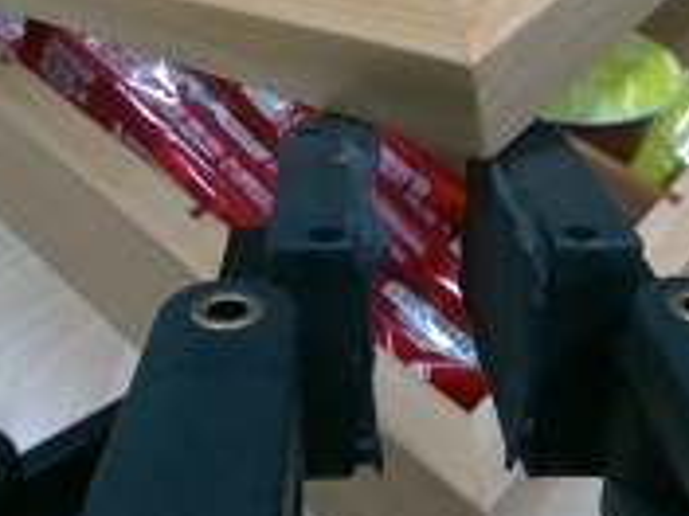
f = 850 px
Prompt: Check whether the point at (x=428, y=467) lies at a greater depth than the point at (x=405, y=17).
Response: Yes

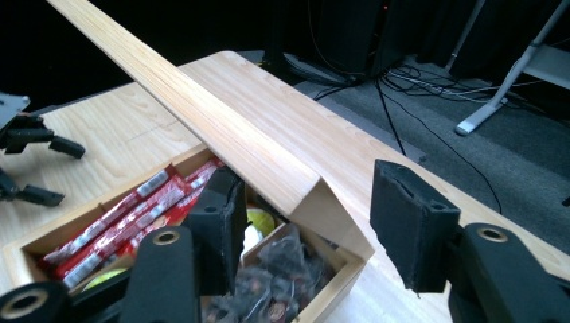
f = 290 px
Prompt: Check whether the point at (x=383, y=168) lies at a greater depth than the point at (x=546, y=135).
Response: No

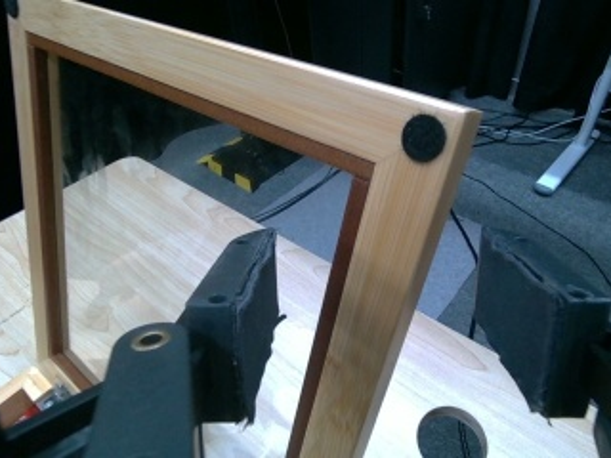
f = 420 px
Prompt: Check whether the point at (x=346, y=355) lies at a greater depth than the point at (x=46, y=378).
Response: No

